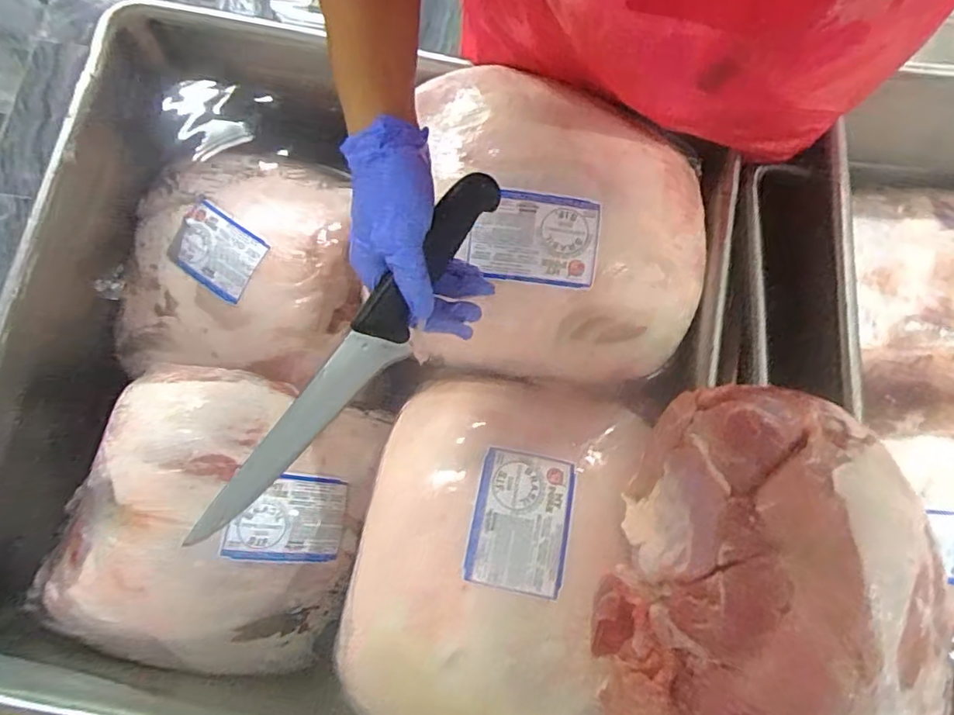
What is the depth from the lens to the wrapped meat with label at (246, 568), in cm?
52.5
